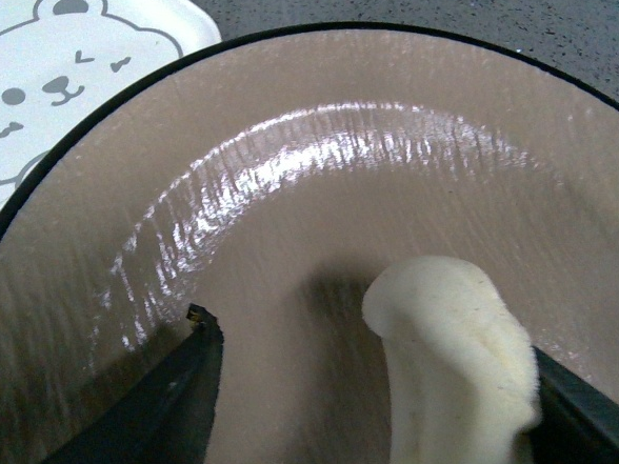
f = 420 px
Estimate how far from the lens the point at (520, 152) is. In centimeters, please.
Roughly 14.0 centimeters.
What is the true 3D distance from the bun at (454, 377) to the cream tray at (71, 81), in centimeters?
Roughly 19.8 centimeters.
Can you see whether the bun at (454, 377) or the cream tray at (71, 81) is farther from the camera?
Probably the cream tray.
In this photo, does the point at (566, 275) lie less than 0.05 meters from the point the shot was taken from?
No.
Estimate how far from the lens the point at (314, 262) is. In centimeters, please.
It's roughly 12.6 centimeters from the lens.
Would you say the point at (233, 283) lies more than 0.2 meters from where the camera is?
No.
